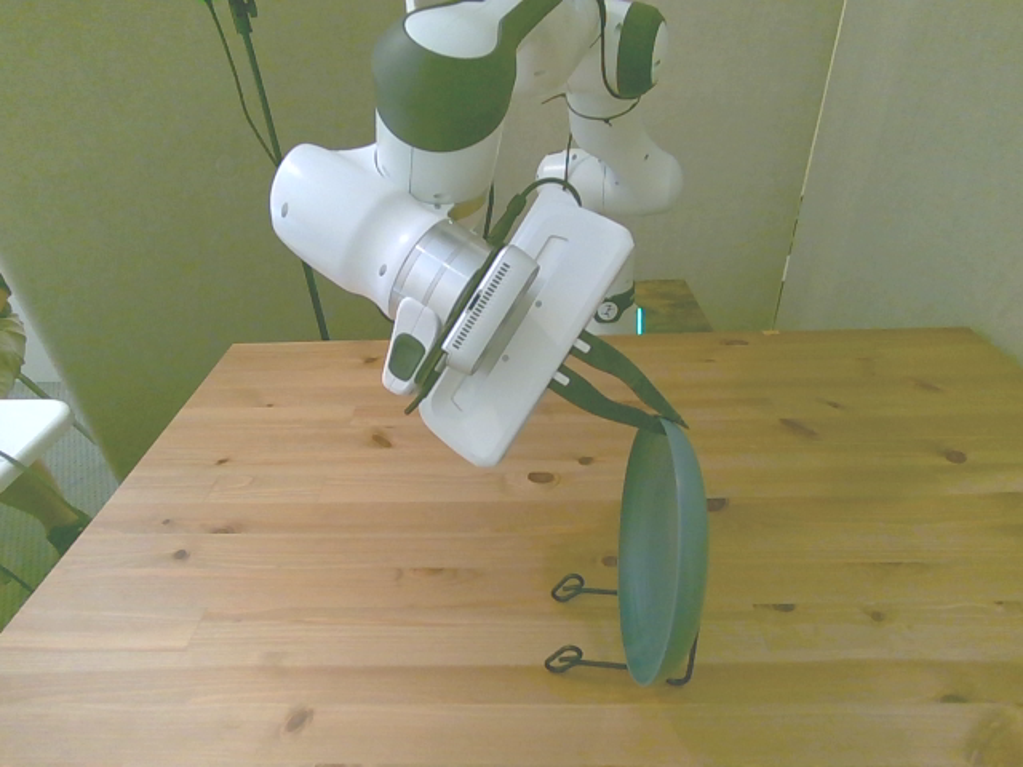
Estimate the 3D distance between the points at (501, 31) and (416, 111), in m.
0.098
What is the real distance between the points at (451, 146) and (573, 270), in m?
0.122
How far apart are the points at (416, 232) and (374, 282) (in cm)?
4.6
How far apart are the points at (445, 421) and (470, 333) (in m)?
0.066
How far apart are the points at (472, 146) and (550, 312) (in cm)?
13.2
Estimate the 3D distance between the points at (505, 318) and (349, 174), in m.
0.153
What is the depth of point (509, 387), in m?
0.447
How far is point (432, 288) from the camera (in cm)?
42.7
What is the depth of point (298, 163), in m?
0.449
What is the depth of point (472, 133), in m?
0.432
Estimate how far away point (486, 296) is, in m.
0.436
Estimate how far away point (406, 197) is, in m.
0.462
